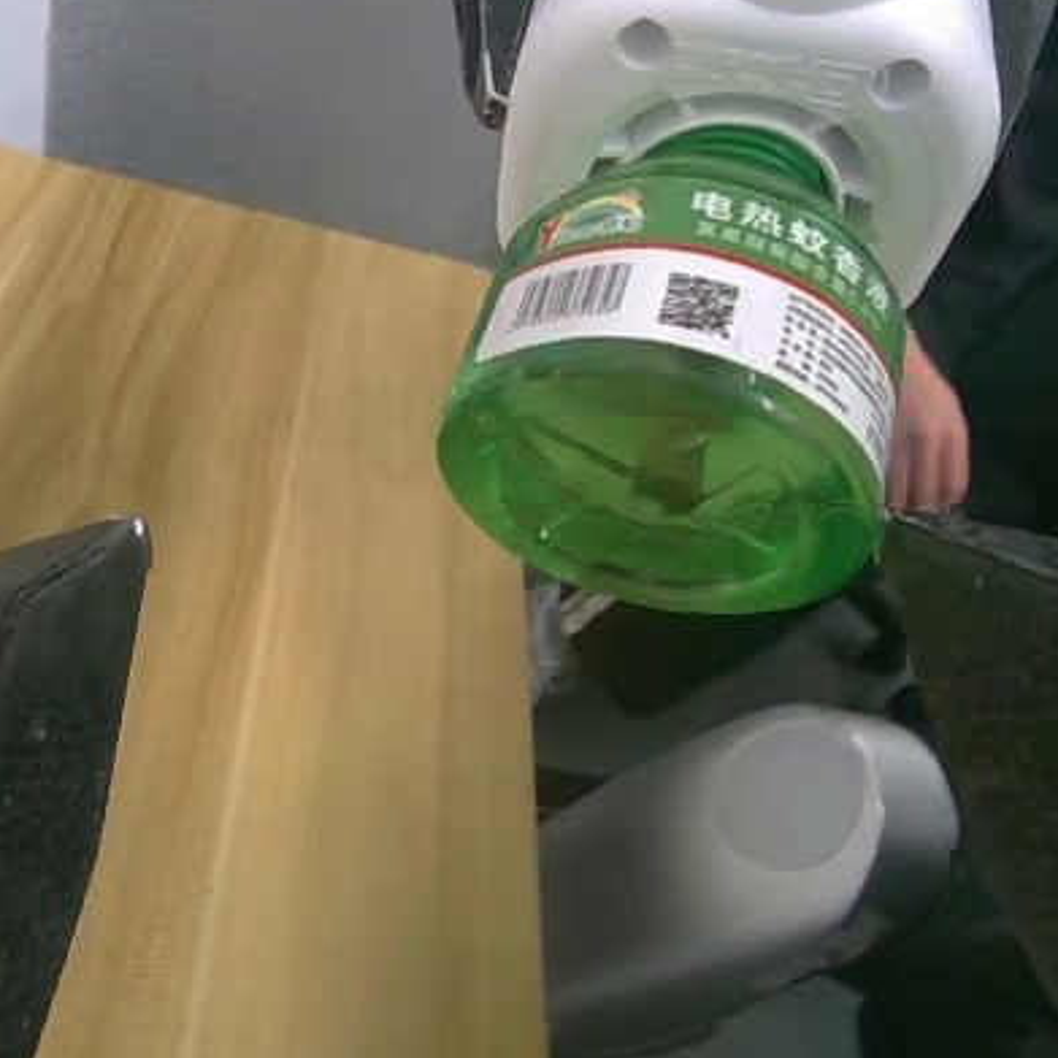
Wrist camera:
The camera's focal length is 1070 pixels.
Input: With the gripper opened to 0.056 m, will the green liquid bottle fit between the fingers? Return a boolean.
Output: true
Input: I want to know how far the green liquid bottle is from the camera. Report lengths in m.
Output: approximately 0.09 m
